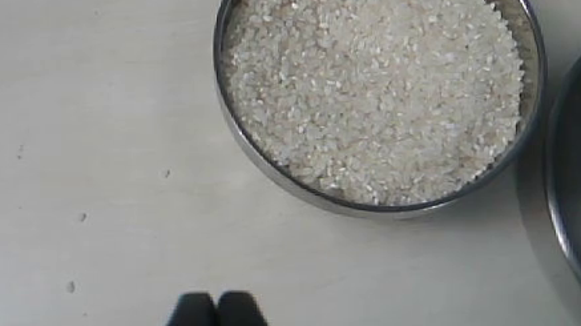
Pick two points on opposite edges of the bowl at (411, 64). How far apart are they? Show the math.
Actual span: about 13.9 cm
Opposite edges: (212, 54), (546, 71)
Apparent span = sqrt((546 - 212)^2 + (71 - 54)^2) = 334 px
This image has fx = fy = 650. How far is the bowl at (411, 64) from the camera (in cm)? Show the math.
Distance = focal length * actual span / apparent span = 650 * 13.9 / 334 = 27.1 cm
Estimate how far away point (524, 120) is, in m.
0.273
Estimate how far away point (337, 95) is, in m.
0.281
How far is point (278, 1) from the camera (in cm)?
29.6
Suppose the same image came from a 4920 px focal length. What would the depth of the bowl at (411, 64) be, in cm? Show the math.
Distance = focal length * actual span / apparent span = 4920 * 13.9 / 334 = 204.8 cm
